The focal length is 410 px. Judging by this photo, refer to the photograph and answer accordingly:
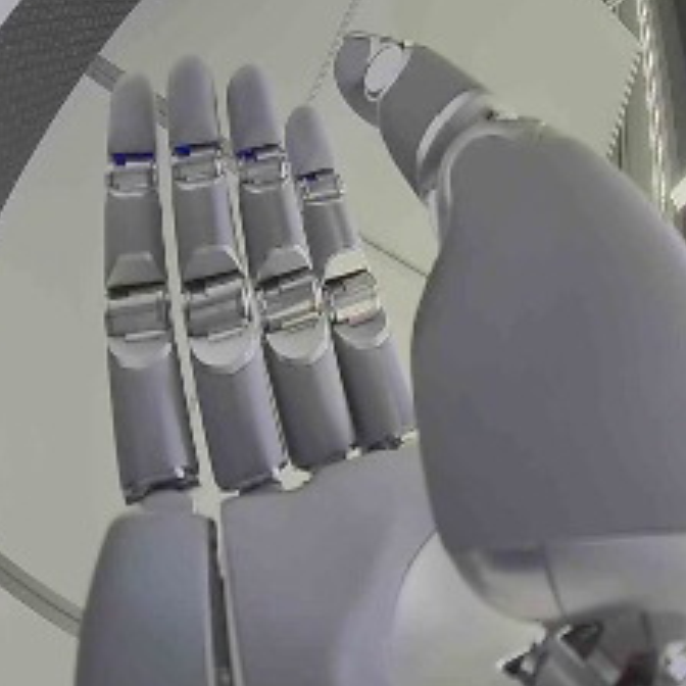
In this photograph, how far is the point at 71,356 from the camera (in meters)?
0.90

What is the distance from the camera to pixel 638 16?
1641 millimetres

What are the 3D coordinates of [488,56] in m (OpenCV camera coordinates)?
(0.435, -0.695, 1.075)

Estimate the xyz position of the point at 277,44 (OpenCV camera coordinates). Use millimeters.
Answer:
(-209, -647, 1026)

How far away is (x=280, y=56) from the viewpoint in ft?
3.42

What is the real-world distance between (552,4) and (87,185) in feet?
4.64

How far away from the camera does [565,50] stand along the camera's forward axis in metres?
1.05

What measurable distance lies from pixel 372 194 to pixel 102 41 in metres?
0.78

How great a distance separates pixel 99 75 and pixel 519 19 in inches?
48.16

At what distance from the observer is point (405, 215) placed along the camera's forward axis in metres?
1.02

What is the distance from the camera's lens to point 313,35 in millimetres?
1049

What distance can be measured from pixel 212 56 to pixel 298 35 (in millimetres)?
253

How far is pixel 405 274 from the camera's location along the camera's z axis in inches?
41.51

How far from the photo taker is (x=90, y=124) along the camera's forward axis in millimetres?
846

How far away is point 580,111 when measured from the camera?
3.624 ft

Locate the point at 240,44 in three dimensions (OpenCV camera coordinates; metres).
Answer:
(-0.307, -0.624, 0.995)
